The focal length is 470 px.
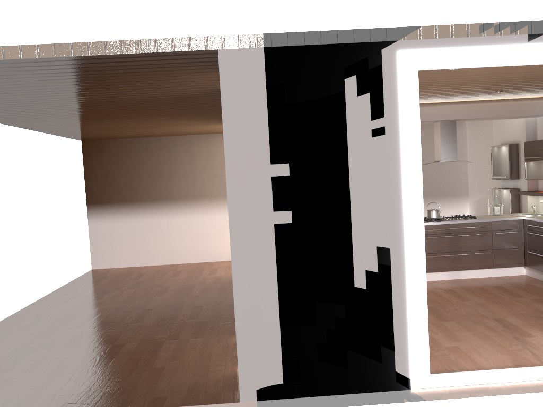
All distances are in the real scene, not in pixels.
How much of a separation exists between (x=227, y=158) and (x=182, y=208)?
21.5 ft

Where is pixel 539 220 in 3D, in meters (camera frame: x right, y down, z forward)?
(3.83, 0.24, 6.71)

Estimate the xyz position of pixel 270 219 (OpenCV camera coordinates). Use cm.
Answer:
(-1, 12, 358)

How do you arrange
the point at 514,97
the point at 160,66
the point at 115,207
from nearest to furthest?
the point at 160,66, the point at 514,97, the point at 115,207

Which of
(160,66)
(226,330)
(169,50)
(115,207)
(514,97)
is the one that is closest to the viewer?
(169,50)

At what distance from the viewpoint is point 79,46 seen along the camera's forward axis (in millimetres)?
3457

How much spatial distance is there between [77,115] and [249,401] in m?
4.49

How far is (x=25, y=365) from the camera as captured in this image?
15.4 ft

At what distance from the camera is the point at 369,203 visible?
3601 millimetres

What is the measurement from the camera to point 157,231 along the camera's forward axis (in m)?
9.92

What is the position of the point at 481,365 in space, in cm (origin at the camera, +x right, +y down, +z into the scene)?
(181, 140, 407)

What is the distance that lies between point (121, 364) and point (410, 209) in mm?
3096

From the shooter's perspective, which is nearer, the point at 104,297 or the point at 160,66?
the point at 160,66

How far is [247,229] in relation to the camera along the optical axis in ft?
11.7

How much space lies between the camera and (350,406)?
3682 mm

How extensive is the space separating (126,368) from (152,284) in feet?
12.2

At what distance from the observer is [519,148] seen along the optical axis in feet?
25.7

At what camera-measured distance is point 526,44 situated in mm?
3577

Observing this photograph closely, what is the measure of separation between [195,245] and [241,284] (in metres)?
6.52

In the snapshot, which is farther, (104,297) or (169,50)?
(104,297)

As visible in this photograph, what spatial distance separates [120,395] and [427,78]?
14.3 ft

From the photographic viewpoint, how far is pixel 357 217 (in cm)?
360

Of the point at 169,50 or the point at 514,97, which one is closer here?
the point at 169,50
